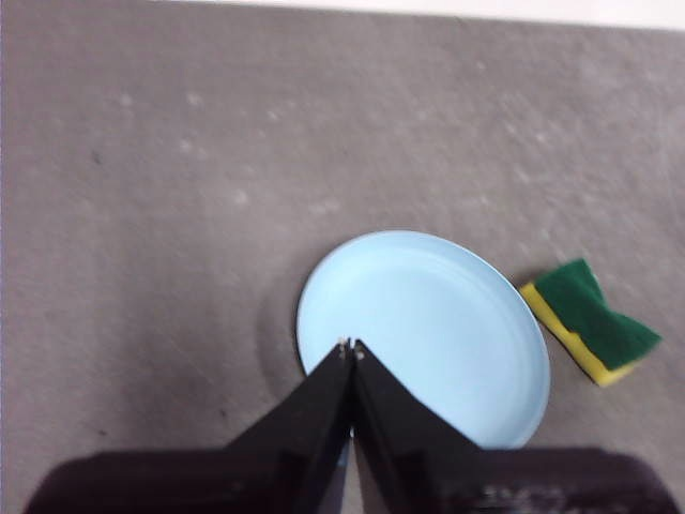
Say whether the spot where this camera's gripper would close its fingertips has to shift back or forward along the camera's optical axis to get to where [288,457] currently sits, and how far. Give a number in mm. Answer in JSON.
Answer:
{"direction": "back", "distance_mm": 71}

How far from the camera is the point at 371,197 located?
19.30 inches

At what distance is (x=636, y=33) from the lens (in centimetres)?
88.7

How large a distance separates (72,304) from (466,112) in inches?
19.14

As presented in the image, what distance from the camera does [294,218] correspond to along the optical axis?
451 mm

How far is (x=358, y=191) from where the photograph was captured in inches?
19.31

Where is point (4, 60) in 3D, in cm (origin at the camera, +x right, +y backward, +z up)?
(-34.7, -48.6, 19.8)

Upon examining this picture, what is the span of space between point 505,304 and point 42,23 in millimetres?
572

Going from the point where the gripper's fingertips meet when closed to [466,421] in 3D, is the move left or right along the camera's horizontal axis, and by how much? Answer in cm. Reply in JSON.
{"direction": "right", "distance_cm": 8.7}

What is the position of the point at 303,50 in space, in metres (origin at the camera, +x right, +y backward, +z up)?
(-0.059, -0.613, 0.261)

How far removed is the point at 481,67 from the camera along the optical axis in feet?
2.257

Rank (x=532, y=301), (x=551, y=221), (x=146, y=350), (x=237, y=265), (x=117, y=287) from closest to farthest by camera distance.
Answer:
1. (x=146, y=350)
2. (x=117, y=287)
3. (x=237, y=265)
4. (x=532, y=301)
5. (x=551, y=221)

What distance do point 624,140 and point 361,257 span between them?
460 mm

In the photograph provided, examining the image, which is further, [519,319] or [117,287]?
[519,319]

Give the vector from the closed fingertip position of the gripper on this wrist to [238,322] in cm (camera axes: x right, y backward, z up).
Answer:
(-8.7, -24.4, -2.3)

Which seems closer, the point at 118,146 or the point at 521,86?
the point at 118,146

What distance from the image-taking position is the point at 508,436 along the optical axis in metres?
0.358

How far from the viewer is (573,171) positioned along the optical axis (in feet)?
1.943

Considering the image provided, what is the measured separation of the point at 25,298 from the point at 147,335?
0.295ft

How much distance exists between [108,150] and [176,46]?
18.4 cm

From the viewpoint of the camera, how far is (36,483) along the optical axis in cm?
28.6

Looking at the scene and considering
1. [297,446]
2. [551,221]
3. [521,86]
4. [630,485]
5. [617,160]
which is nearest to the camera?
[630,485]

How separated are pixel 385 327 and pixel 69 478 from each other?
35.2cm

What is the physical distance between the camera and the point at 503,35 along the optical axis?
76.3 cm

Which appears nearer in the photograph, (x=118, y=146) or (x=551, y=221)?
(x=118, y=146)

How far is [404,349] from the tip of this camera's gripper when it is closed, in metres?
0.265

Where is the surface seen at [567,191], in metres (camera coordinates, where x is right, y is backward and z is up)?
(0.253, -0.569, 0.078)
